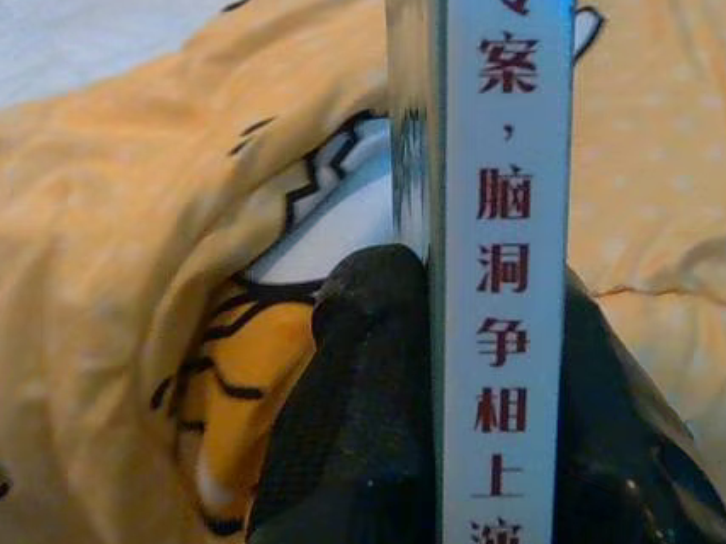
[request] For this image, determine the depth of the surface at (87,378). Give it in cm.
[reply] 31.7 cm
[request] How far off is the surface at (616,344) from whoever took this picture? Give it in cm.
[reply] 7.3 cm
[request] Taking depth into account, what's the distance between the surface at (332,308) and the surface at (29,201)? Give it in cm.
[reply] 33.8 cm
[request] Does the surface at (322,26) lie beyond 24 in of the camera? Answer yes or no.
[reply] no
